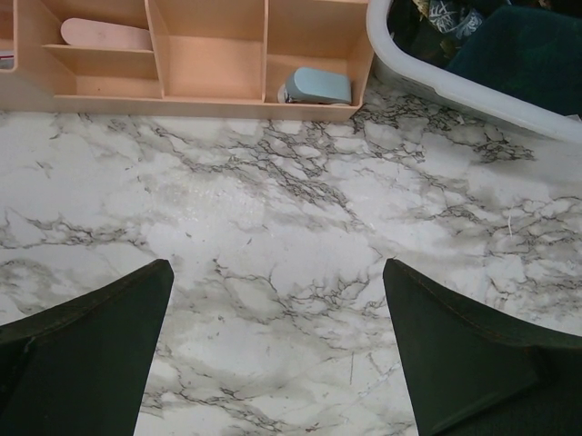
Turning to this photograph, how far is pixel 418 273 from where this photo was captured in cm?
12.5

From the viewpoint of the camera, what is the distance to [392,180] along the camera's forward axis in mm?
347

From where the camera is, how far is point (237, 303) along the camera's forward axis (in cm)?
33.0

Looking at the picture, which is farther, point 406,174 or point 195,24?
point 406,174

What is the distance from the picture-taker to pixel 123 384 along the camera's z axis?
0.107 metres

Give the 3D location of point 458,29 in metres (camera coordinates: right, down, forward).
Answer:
(0.127, -0.149, 0.272)

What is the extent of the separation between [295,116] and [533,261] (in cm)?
28.5

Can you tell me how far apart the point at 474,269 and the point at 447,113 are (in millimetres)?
158

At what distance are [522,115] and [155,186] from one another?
0.978ft

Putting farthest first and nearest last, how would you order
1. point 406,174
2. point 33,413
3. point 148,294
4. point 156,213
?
point 406,174, point 156,213, point 148,294, point 33,413

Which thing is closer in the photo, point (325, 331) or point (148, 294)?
point (148, 294)

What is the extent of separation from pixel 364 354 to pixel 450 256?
13.0 cm

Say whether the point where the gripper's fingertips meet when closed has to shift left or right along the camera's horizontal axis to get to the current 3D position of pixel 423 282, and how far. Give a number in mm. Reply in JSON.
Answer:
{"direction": "right", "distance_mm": 48}

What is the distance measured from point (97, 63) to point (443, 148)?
0.318m

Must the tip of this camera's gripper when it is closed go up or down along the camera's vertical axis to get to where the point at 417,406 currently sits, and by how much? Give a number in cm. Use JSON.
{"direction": "down", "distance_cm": 4.0}

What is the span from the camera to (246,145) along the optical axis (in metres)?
0.330

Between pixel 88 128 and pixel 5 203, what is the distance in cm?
9.6

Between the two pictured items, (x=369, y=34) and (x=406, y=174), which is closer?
(x=369, y=34)

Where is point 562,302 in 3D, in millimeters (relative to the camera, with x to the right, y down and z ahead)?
(282, 84, 370)

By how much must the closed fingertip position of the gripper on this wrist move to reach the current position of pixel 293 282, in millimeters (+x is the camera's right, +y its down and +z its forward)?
(6, 37, 187)

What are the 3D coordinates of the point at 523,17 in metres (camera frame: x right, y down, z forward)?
(0.155, -0.139, 0.239)

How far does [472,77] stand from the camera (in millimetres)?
266

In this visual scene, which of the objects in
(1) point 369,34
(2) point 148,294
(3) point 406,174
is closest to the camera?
(2) point 148,294

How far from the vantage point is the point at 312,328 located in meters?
0.338

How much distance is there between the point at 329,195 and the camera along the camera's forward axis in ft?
1.115

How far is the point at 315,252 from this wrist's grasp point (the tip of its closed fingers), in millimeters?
191

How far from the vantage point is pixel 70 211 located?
312 millimetres
